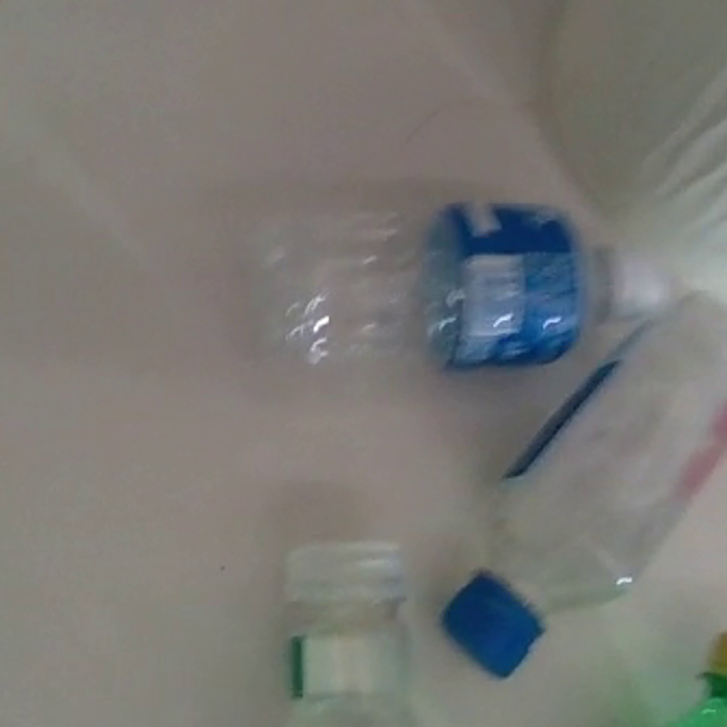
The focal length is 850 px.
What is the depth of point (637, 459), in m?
0.313
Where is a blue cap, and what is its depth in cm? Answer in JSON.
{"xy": [490, 619], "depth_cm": 28.4}
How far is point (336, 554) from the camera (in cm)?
28.5
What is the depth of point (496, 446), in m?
0.346
